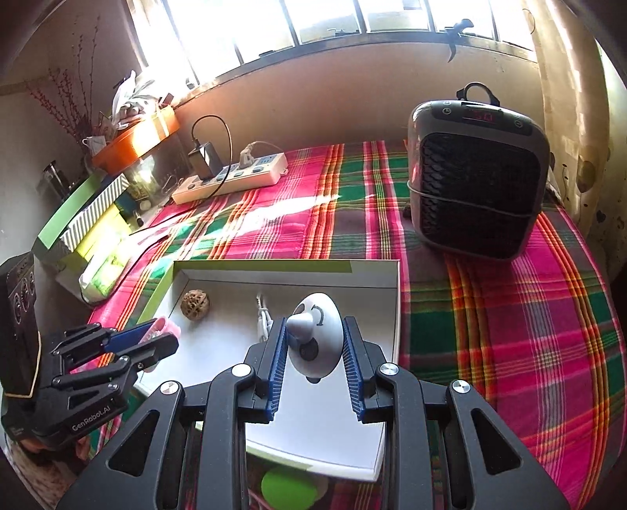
- more distant of the white round gadget at (315, 341) / the brown walnut at (194, 305): brown walnut
- the shallow green-rimmed white box at (376, 431) or the surface at (180, 214) in front: shallow green-rimmed white box at (376, 431)
- dist the brown walnut at (194, 305) to the grey heater at (475, 176) (mm): 260
- the grey heater at (475, 176) camera range (mm): 133
- greater camera distance (the power strip at (231, 174), the surface at (255, 218)): power strip at (231, 174)
